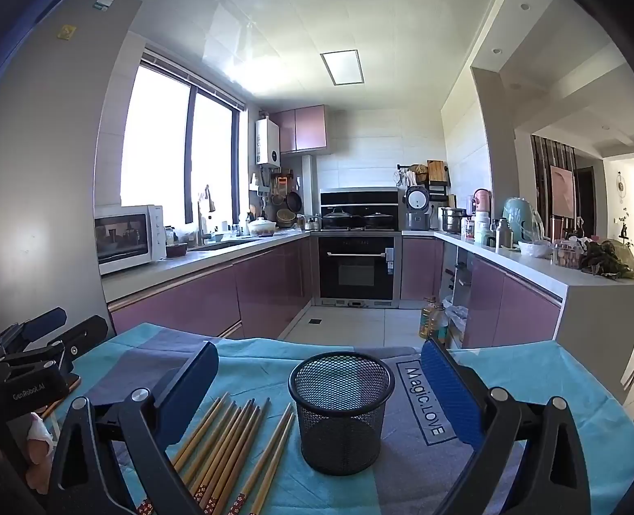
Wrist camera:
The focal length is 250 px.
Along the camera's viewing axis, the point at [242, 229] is 235.1 cm out.
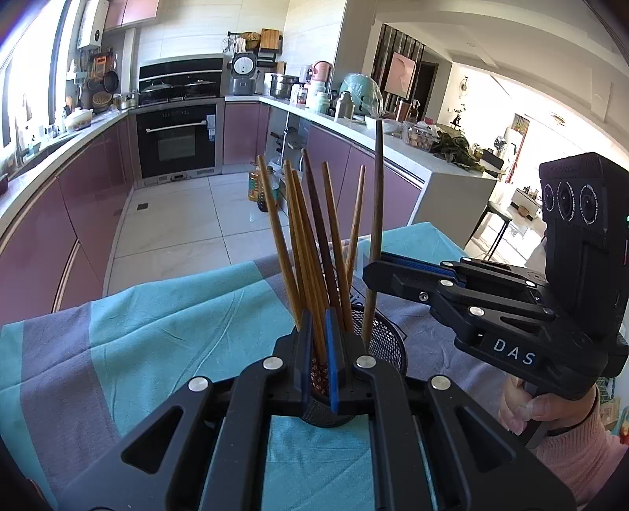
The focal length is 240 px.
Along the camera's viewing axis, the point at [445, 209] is 77.1 cm out.
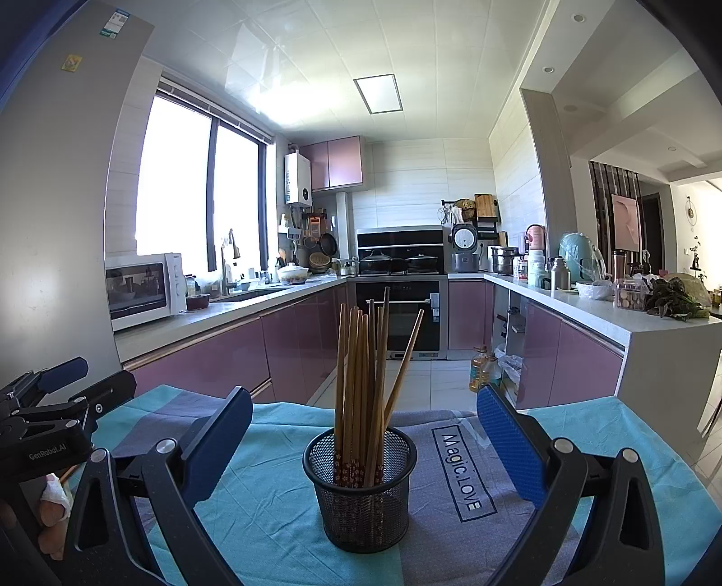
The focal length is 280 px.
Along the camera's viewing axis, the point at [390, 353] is 245.1 cm out.
